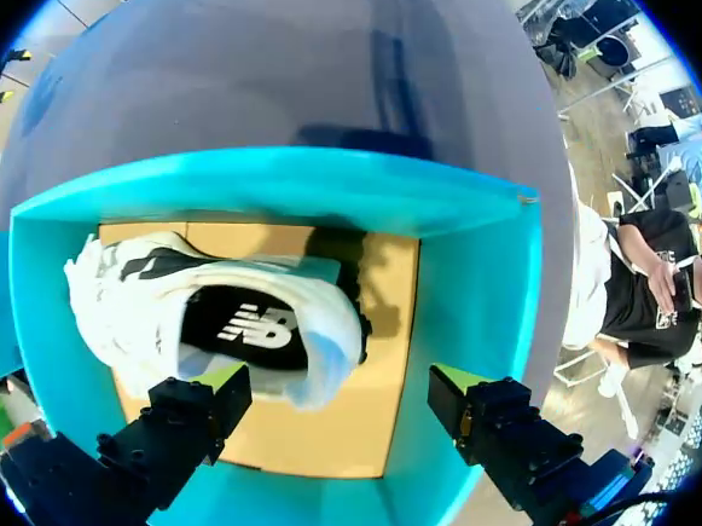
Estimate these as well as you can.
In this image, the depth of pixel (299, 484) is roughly 204 millimeters.
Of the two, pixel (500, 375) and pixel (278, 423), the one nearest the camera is pixel (500, 375).
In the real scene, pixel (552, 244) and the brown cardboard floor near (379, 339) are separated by 237 millimeters, point to point.
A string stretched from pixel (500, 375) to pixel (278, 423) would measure 217 millimeters.
